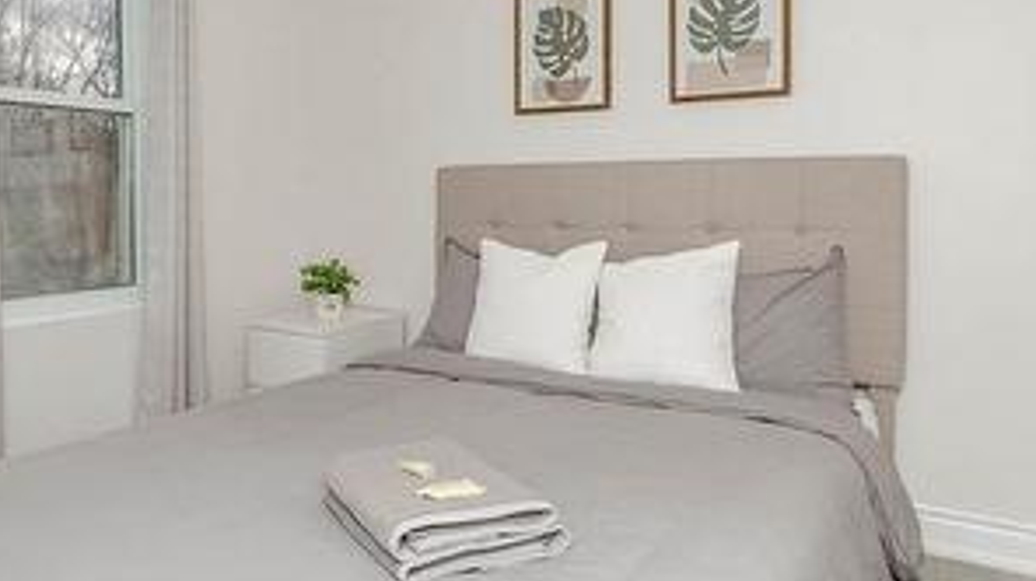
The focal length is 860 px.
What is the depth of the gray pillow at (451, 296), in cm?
297.5
